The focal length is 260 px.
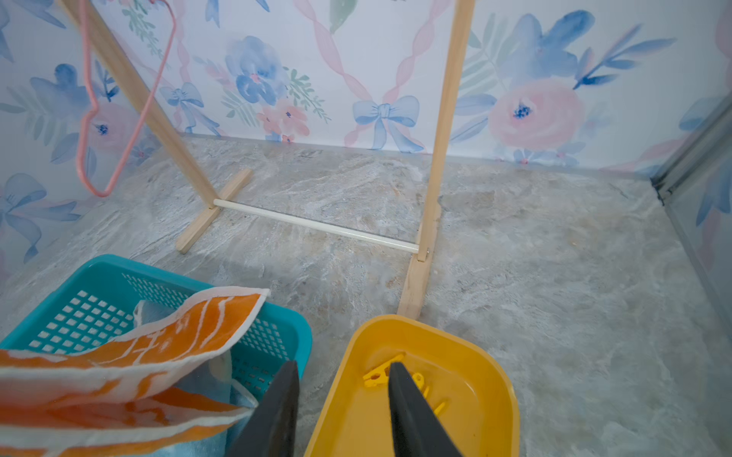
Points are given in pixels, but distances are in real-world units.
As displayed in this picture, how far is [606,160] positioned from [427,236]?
0.411 metres

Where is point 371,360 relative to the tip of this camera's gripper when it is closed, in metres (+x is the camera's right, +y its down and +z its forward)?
(0.026, 0.104, 0.227)

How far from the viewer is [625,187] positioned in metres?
0.441

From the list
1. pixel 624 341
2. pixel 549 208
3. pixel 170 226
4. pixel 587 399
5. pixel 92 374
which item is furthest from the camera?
pixel 170 226

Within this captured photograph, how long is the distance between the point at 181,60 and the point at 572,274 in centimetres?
88.3

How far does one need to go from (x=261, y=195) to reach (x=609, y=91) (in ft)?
2.088

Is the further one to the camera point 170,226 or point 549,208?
point 170,226

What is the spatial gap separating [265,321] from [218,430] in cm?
10.0

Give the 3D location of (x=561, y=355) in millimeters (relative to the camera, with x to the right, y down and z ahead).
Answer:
(253, 142, 305)

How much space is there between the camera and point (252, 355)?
34.9 cm

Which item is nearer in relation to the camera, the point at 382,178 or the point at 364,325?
the point at 364,325

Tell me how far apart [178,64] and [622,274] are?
37.27 inches

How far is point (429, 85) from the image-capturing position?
48.4 centimetres

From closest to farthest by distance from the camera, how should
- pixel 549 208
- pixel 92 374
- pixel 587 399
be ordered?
pixel 92 374 < pixel 587 399 < pixel 549 208

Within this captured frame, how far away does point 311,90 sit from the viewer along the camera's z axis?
564 millimetres

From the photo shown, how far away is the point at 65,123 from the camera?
0.608 m

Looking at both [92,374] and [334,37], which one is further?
[334,37]

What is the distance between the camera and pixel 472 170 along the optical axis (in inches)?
20.25

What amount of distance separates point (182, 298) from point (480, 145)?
0.580 meters

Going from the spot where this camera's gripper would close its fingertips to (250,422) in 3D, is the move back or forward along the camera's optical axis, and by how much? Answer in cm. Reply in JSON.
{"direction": "back", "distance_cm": 3.3}

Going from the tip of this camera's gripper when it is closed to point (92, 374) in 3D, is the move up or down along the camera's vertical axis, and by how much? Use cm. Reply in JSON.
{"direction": "down", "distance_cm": 4.2}

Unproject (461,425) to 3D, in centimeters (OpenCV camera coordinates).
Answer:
(12.0, 19.8, 27.5)

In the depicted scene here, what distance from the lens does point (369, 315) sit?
0.368 metres

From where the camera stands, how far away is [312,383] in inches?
12.70

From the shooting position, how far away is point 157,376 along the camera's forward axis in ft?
0.641

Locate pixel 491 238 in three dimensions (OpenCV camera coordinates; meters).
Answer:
(0.228, 0.016, 0.411)

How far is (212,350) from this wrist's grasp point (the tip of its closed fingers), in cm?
17.6
